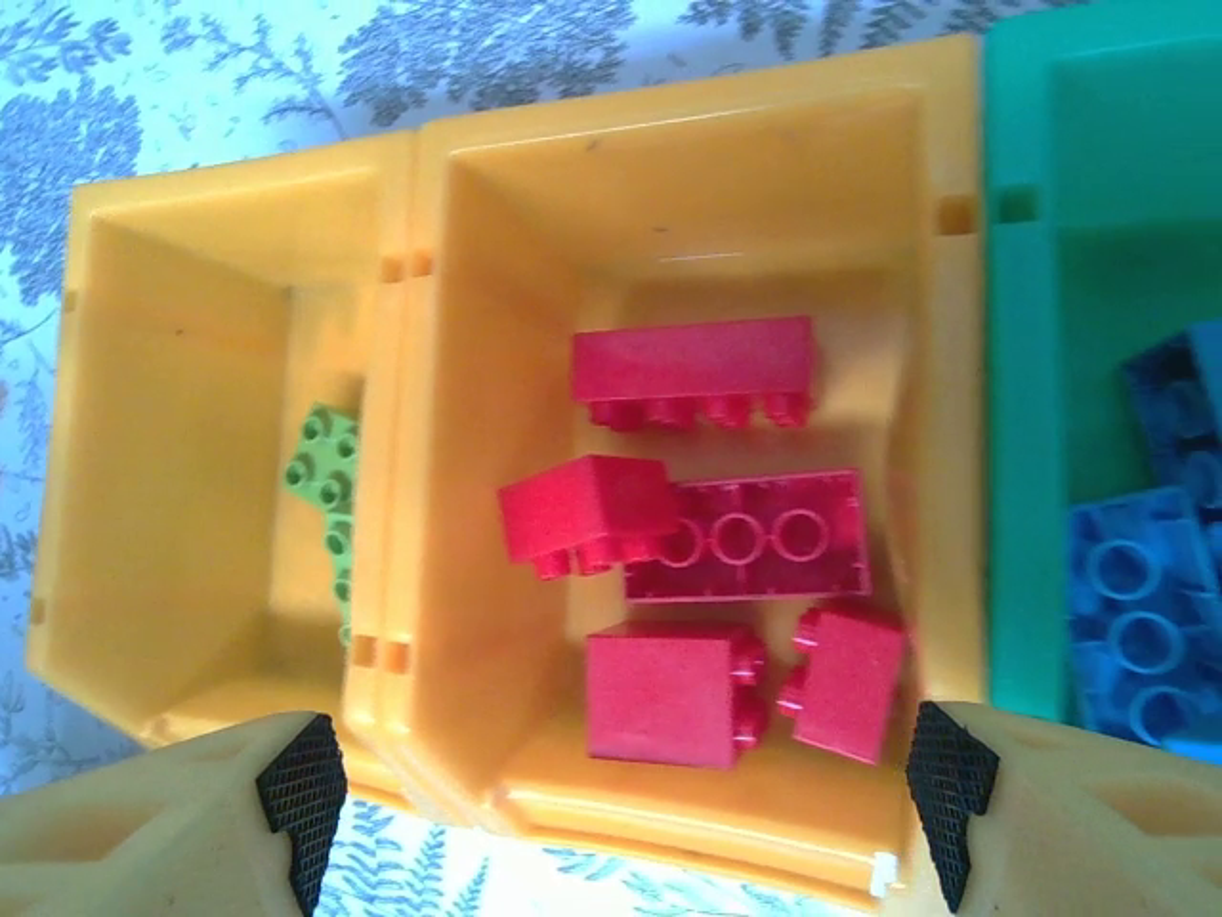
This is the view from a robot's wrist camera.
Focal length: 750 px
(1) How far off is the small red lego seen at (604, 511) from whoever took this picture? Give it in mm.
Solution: Close to 171 mm.
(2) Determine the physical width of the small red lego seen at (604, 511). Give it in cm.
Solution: Around 3 cm, I'd say.
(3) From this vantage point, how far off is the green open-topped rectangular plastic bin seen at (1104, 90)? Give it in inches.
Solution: 5 in from the camera.
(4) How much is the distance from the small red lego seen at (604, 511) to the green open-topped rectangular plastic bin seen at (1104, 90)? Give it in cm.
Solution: Estimated: 13 cm.
